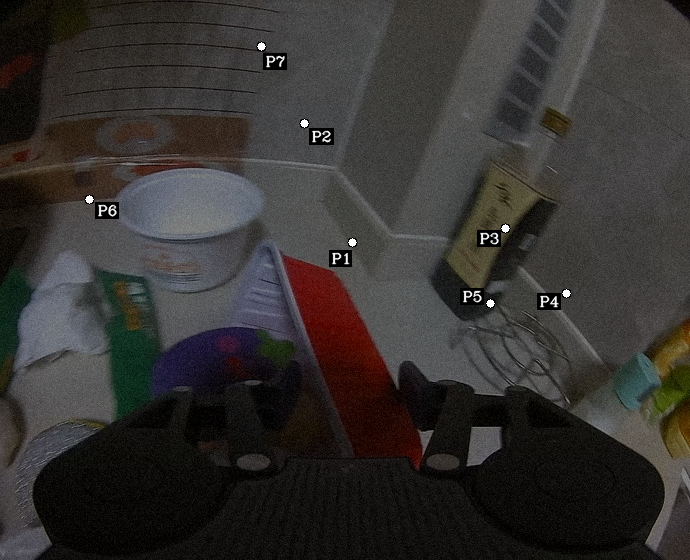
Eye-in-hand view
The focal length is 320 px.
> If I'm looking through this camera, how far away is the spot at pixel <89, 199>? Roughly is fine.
Approx. 34 cm
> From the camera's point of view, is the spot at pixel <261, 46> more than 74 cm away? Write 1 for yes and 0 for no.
0
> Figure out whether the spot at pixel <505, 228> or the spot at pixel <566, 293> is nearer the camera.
The spot at pixel <505, 228>
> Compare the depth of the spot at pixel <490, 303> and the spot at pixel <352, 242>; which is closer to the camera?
The spot at pixel <490, 303>
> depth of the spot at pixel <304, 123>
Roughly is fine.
Approx. 42 cm
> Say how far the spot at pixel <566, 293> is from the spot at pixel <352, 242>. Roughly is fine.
Approx. 30 cm
